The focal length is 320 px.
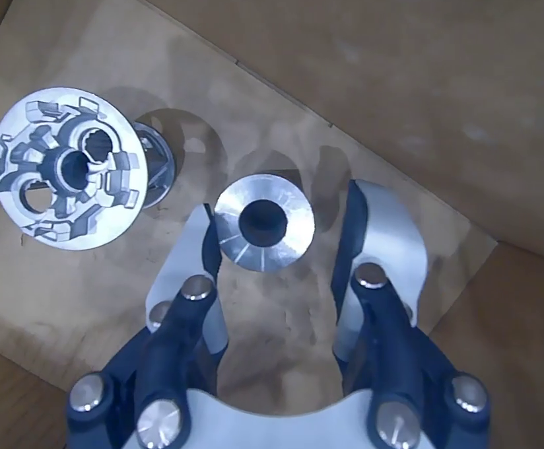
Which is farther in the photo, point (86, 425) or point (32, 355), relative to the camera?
point (32, 355)

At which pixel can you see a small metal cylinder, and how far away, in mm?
(263, 222), 124 mm

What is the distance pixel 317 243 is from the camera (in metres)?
0.185

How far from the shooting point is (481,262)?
0.178 metres

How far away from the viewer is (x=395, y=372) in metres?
0.067

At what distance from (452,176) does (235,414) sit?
109 mm

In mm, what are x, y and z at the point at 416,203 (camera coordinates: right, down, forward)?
(82, -9, 177)

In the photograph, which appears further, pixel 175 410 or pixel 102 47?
pixel 102 47

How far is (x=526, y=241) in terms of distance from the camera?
0.447 ft

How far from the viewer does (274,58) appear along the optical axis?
122 mm

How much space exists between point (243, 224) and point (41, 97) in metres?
0.087

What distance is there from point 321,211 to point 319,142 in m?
0.039

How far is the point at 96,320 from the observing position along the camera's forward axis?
0.200m

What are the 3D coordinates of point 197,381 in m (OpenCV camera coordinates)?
(-0.017, 0.036, 0.077)

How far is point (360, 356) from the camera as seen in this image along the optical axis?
7.9 cm

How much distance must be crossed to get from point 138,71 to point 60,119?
0.065 m

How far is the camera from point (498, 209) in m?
0.120

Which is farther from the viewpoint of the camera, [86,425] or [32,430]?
[32,430]
